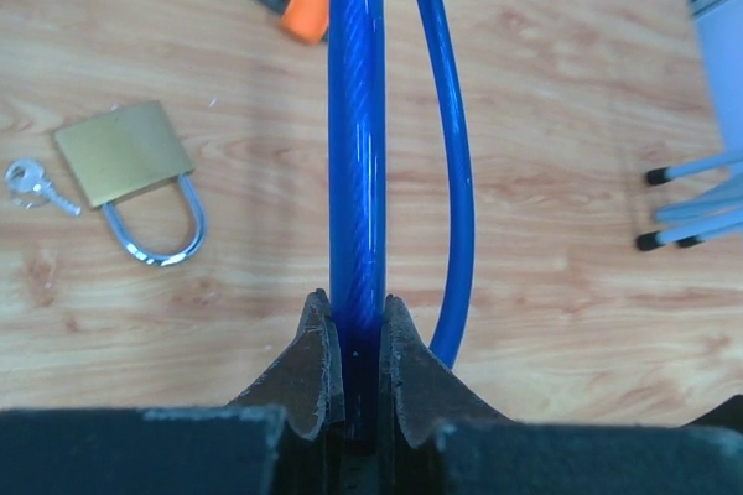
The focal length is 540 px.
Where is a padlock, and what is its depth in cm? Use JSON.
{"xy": [124, 152], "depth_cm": 32.3}
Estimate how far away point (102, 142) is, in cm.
31.8
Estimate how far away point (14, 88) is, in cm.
31.6
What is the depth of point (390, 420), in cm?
7.1
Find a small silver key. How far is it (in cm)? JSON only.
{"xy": [29, 183], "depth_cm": 30.5}
